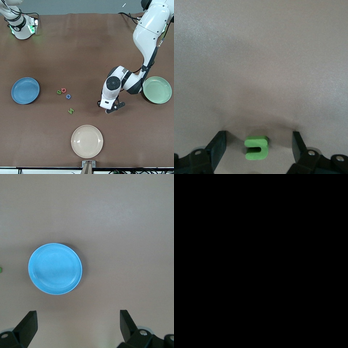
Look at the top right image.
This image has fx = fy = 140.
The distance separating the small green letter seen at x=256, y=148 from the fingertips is 13 mm.
